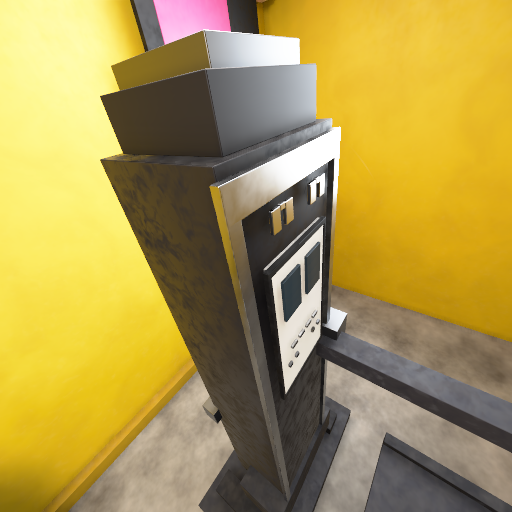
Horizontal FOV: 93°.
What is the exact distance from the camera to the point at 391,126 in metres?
1.705

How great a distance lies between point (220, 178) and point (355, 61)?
75.71 inches

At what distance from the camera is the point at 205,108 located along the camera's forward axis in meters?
0.314

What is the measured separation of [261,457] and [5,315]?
4.130 ft

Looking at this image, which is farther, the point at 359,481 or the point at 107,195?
the point at 359,481

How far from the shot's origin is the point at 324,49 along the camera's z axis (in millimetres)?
1705

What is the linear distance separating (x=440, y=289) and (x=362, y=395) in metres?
1.126

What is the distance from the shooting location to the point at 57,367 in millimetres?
1287

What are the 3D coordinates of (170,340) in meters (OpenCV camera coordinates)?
(-0.658, 0.650, 1.877)

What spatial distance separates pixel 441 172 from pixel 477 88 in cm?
47.6

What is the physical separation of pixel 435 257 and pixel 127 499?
2715 mm

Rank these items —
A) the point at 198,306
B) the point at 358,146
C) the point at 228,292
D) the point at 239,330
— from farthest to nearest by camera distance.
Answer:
the point at 358,146 → the point at 198,306 → the point at 239,330 → the point at 228,292

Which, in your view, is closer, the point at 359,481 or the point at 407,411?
the point at 359,481

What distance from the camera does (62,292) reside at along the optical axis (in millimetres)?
1220

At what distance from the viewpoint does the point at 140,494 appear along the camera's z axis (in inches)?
58.60

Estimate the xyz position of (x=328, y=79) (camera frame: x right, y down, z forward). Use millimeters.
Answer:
(530, -1289, 1783)

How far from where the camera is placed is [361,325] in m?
2.286

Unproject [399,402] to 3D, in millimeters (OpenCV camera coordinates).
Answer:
(1010, 1031, 1718)

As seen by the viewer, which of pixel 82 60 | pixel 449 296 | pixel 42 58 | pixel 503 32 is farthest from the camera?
pixel 449 296

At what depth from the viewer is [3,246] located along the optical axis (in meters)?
1.009

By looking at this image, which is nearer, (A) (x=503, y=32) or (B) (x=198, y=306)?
(B) (x=198, y=306)

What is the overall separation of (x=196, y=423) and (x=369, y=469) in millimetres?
1154

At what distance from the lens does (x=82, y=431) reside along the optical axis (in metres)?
1.487
